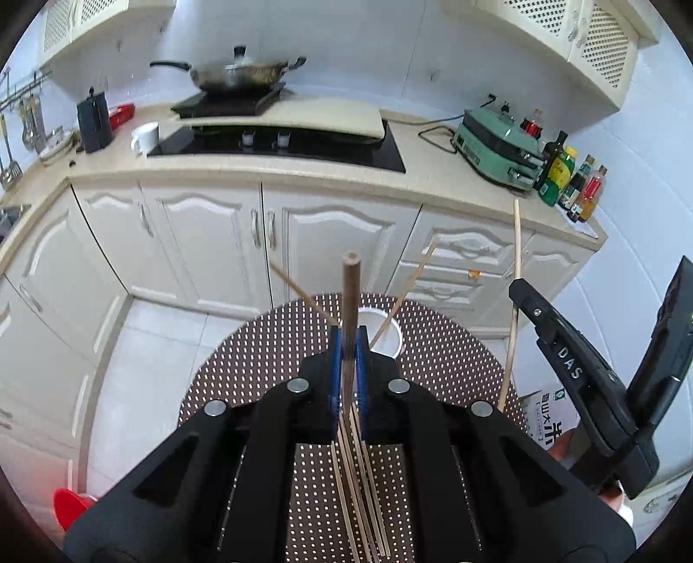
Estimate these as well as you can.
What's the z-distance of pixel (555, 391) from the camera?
Approx. 27 inches.
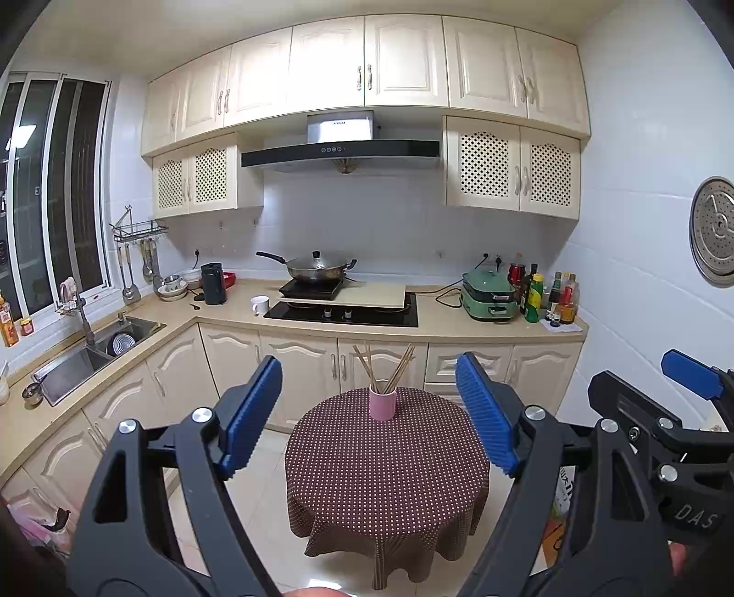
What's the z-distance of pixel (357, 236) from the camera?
Approx. 65 inches.
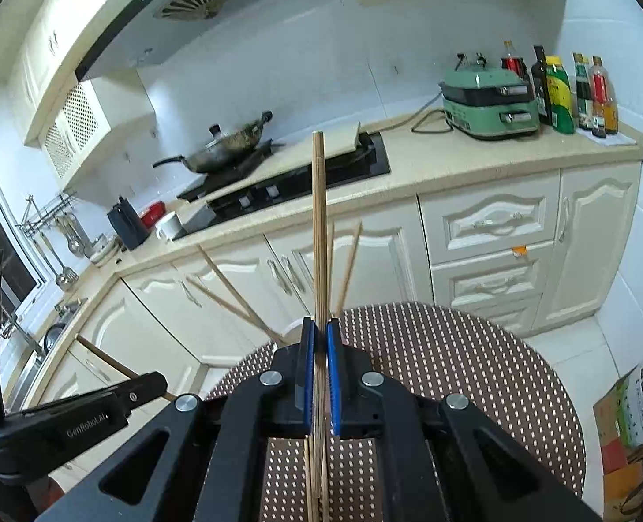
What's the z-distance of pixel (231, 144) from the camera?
Approx. 30 inches.
